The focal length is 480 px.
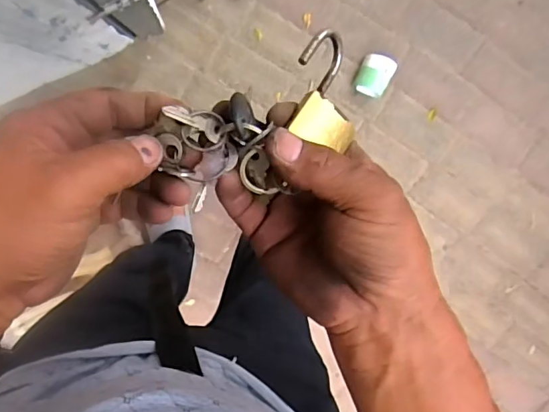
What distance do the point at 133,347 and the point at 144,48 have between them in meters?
0.906

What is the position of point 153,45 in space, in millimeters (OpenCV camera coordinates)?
(-292, -383, 1139)

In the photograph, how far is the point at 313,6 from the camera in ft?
3.848

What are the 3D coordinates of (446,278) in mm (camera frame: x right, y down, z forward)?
(426, 187, 1334)

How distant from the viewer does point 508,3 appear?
126.1 cm

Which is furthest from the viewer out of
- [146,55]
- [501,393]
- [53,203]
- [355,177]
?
[501,393]

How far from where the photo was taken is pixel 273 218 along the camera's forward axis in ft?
0.987

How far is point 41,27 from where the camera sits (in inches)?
18.18

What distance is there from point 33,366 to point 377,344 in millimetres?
288

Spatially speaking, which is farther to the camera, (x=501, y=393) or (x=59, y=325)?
(x=501, y=393)

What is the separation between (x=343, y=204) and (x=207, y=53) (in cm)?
102.2

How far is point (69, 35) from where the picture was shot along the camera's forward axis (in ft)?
1.804

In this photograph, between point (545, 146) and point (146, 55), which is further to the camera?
point (545, 146)

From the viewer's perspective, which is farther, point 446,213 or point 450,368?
point 446,213

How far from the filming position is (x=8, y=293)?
207 millimetres

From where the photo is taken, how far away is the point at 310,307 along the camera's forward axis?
0.902 ft

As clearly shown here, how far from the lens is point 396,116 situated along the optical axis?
1.244 metres

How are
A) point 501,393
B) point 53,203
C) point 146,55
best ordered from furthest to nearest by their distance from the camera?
point 501,393, point 146,55, point 53,203

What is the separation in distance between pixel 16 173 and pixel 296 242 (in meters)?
0.161

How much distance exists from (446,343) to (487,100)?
112.5cm

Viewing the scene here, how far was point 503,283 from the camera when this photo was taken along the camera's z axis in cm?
137.7

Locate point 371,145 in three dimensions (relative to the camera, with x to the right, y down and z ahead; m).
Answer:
(0.224, -0.145, 1.237)

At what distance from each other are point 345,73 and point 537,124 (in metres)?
0.483
